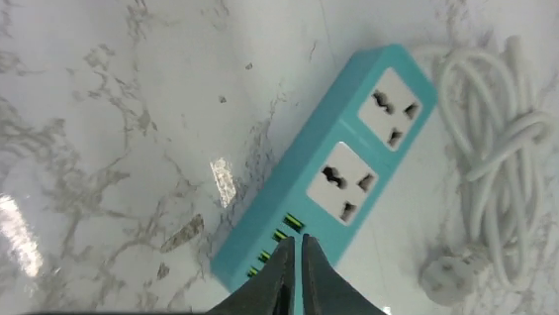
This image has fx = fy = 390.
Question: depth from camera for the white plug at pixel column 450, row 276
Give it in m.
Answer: 0.267 meters.

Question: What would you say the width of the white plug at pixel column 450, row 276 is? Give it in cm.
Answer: 2.9 centimeters.

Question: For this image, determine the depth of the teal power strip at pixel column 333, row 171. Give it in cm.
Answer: 20.0 centimeters.

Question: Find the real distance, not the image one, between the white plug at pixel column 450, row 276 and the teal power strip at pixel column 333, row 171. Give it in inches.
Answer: 5.1 inches.

